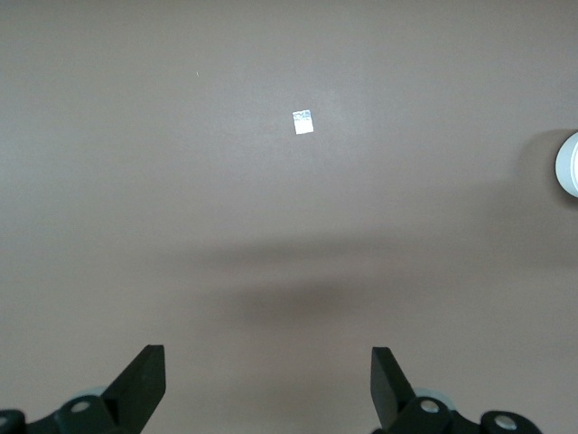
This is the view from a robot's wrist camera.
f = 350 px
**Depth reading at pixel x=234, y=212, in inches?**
19.9 inches

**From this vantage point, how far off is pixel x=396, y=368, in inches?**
5.0 inches

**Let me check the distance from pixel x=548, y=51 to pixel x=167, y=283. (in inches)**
24.7 inches

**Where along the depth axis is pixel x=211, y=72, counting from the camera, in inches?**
19.0 inches

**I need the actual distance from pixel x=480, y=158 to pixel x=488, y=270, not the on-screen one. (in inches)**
6.4 inches

